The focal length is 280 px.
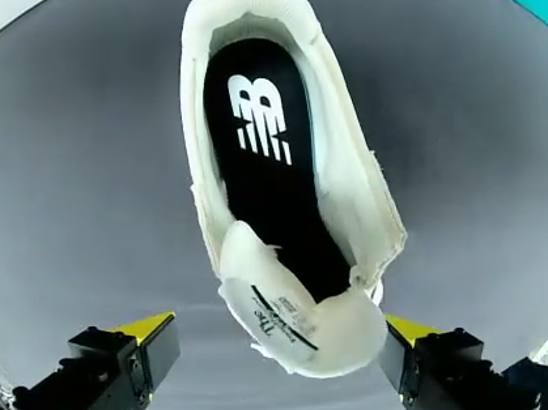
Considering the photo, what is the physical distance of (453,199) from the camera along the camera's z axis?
22.3cm

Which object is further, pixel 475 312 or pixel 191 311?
pixel 475 312

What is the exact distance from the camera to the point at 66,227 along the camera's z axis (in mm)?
205

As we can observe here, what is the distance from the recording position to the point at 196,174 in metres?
0.120

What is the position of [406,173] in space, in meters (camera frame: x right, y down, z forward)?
(0.111, -0.028, 0.212)

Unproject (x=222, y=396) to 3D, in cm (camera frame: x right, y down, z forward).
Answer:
(-6.7, 24.7, 28.9)

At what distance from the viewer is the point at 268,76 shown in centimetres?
14.6

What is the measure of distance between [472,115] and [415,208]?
10.9 cm

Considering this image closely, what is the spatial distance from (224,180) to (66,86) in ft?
0.551

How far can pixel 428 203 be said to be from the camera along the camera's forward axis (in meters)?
0.222

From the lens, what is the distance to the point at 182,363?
26.5 centimetres

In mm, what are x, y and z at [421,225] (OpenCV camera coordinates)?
(137, 18, 229)

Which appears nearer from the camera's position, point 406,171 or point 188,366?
point 406,171

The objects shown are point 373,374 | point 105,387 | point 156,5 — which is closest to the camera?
point 105,387

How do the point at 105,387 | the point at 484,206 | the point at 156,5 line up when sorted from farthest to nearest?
1. the point at 484,206
2. the point at 156,5
3. the point at 105,387

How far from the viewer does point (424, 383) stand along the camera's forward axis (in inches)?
2.35

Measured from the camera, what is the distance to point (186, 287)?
0.232 meters

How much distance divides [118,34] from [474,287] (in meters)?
0.451

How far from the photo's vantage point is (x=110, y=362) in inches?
2.31

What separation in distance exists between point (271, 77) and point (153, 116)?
0.096 meters

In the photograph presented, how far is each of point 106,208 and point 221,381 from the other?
0.237 metres

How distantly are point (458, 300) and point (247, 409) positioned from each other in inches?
12.39

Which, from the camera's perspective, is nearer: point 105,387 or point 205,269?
point 105,387
